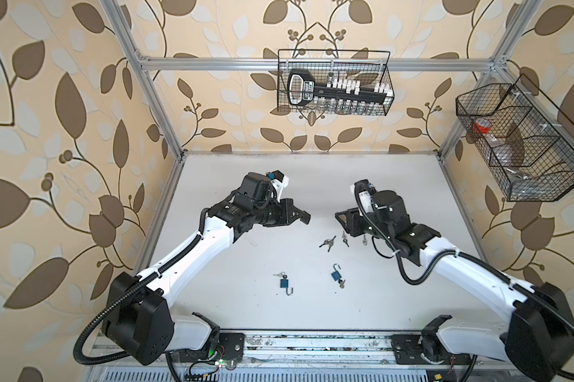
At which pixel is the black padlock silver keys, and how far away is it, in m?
(329, 242), 0.956 m
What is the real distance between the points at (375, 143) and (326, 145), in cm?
21.5
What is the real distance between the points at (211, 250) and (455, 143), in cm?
112.2
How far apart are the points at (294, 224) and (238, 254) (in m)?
0.56
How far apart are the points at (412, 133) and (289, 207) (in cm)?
75.7
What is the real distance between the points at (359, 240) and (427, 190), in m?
0.38
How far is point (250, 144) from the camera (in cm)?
124.3
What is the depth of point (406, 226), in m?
0.64
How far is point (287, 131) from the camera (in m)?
1.18
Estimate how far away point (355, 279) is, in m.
0.88
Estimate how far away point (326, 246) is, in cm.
95.2
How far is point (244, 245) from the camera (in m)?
0.96
